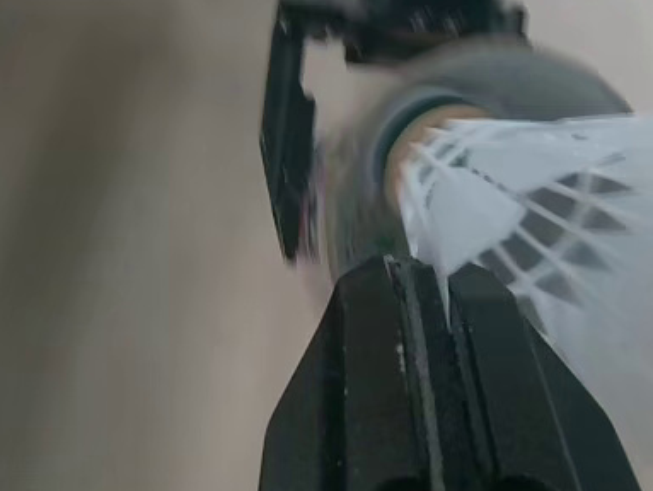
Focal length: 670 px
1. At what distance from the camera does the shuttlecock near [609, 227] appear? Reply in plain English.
0.128 m from the camera.
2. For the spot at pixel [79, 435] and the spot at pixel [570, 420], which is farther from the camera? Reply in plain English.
My answer is the spot at pixel [79, 435].
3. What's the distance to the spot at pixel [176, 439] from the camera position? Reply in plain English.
0.210 m or so.
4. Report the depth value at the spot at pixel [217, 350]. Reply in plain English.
That's 0.227 m.
